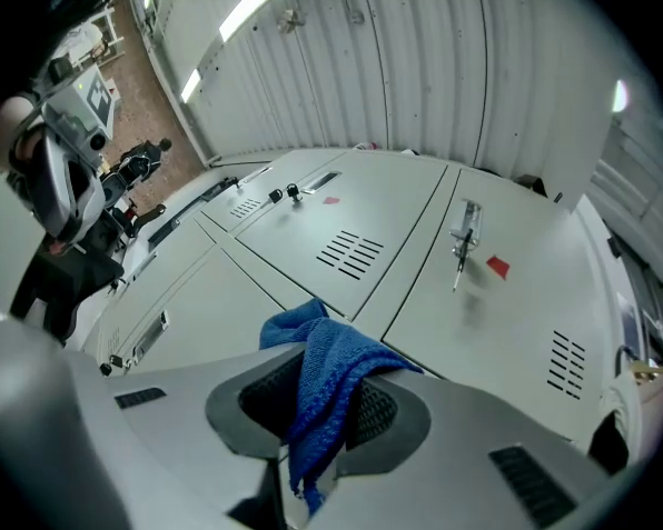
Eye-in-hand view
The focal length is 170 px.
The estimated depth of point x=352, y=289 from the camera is 17.5 centimetres.
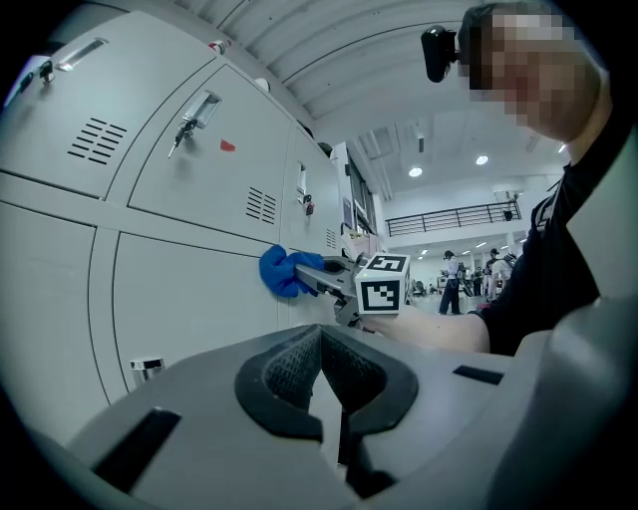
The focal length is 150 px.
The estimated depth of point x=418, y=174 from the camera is 443.6 centimetres.
